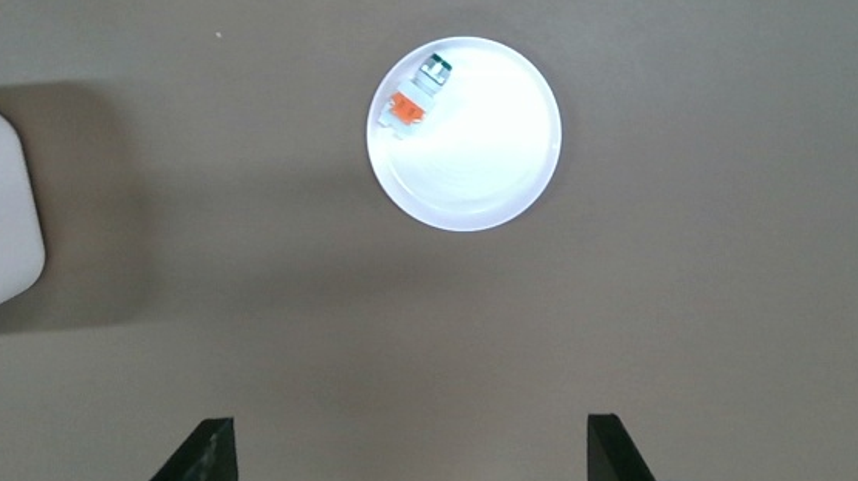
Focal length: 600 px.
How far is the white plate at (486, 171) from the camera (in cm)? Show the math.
Actual size ≈ 18.6 cm
Edge pixels: (366, 134), (562, 134)
Size in the image = 562 - 366 = 196 px
Depth = focal length * actual size / size in the image = 600 * 18.6 / 196 = 56.9 cm
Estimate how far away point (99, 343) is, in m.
0.640
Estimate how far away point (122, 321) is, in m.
0.635
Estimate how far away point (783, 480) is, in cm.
63.9
